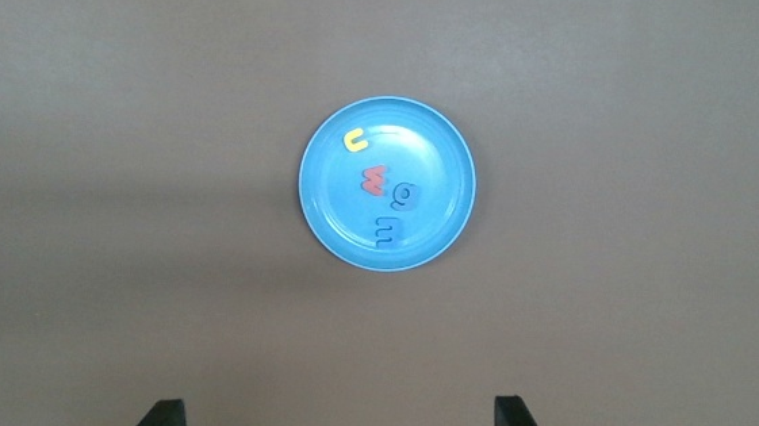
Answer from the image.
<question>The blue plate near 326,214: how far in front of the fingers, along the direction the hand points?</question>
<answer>17.6 inches</answer>
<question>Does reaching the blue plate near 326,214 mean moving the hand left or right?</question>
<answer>Left</answer>
